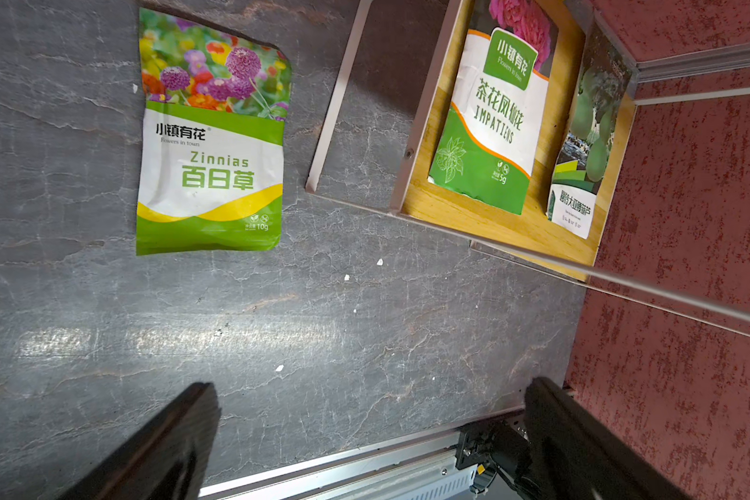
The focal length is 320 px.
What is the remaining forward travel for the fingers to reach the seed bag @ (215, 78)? The forward offset of the seed bag @ (215, 78) from the gripper's fingertips along the gripper's pointing direction is 23 centimetres.
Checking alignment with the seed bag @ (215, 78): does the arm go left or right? From the hand's current position, the seed bag @ (215, 78) is to the left.
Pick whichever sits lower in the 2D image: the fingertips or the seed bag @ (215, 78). The fingertips are lower in the 2D image.
